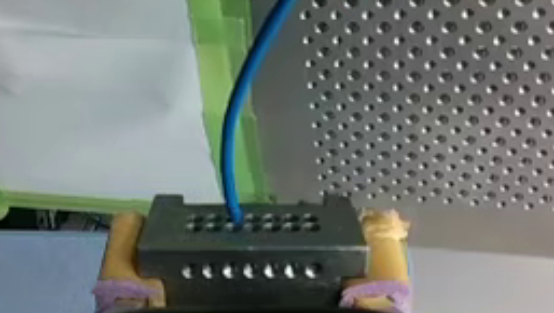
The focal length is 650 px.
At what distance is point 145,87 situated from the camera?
480 mm

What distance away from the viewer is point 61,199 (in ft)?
1.991

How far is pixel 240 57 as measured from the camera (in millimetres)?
441

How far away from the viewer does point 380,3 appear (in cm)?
40.5

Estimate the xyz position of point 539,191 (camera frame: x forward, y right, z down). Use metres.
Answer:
(0.491, 0.194, 0.025)

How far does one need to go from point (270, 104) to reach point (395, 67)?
0.319 feet

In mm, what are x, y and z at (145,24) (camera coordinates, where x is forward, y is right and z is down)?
(436, -90, -90)

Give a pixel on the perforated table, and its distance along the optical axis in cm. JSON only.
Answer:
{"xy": [486, 78], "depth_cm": 42.7}

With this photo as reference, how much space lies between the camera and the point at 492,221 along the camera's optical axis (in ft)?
1.729

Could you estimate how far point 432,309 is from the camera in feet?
2.053

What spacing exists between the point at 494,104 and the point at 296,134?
142 mm

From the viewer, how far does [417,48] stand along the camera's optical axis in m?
0.424

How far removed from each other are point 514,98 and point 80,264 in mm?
432

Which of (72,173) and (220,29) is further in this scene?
(72,173)

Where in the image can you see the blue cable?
(246, 76)

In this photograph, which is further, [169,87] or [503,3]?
[169,87]

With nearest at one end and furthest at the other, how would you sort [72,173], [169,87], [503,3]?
[503,3]
[169,87]
[72,173]

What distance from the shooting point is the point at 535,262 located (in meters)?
0.548

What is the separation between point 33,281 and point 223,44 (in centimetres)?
38.2
